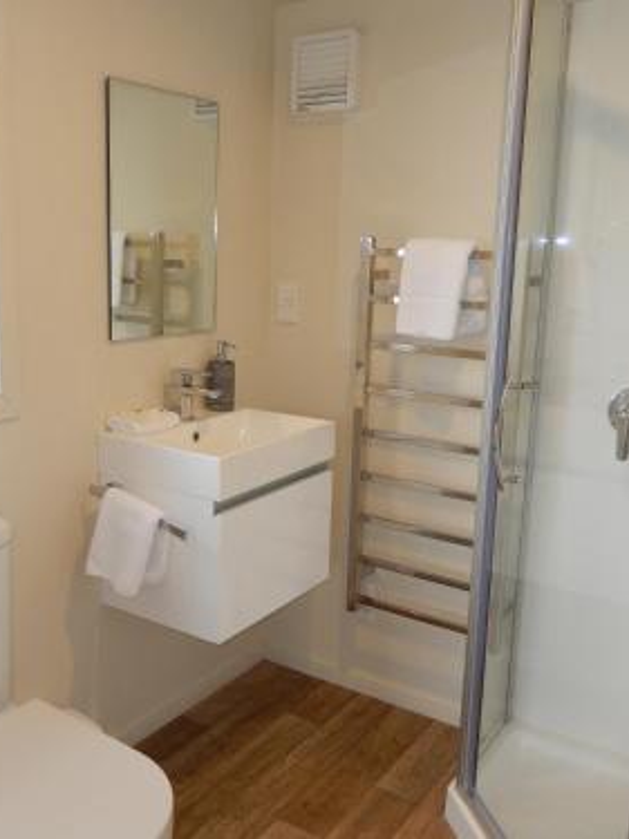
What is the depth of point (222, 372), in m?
2.551
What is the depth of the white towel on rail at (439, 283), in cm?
229.5
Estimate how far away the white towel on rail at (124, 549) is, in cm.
209.4
